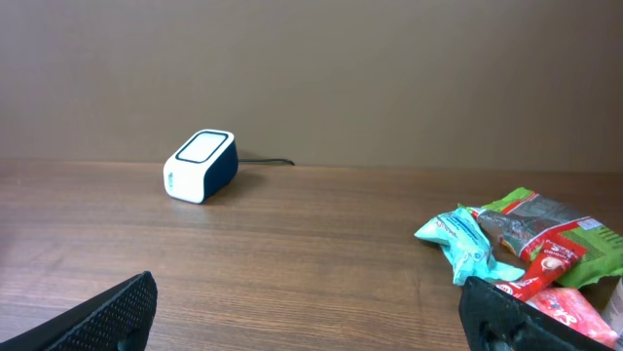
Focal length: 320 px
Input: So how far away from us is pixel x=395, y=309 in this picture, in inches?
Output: I'd estimate 12.3 inches.
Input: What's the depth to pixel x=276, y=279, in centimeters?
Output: It's roughly 35.8 centimeters from the lens.
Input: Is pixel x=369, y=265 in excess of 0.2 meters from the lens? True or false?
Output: True.
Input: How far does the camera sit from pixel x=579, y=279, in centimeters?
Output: It's 31.1 centimeters away.
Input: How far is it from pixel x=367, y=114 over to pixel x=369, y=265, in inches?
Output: Roughly 11.9 inches.
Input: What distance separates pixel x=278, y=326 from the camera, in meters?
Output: About 0.301 meters from the camera.
